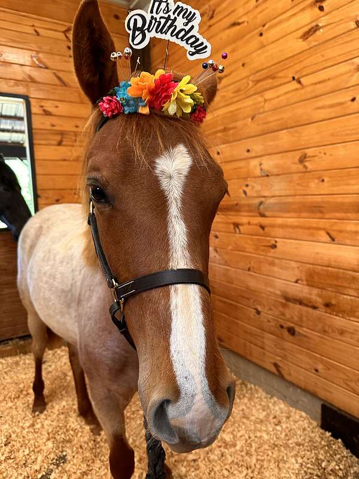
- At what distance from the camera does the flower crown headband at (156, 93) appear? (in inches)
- 28.0 inches
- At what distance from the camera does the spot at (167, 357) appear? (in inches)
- 22.4 inches
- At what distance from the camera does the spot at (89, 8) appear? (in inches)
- 28.6 inches
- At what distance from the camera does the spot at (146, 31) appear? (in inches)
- 31.4 inches
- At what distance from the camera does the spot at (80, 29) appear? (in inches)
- 29.2 inches
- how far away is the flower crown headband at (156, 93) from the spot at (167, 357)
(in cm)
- 46.7 centimetres
